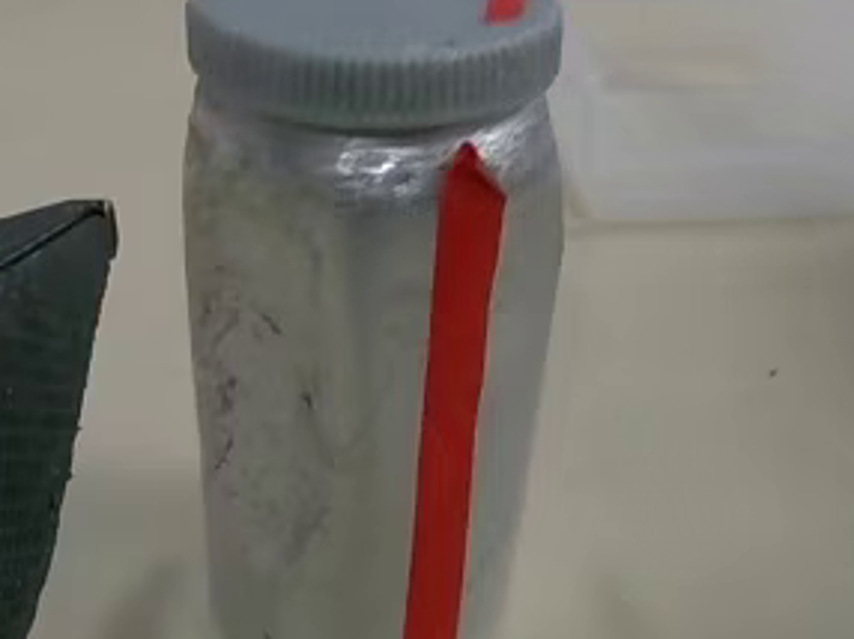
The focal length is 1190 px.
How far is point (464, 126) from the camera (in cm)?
13.3
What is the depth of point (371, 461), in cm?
15.0
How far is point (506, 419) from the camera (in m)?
0.157
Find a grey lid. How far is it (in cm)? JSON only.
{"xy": [368, 31], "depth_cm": 13.4}
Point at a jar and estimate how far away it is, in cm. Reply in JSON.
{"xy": [368, 353], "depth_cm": 14.1}
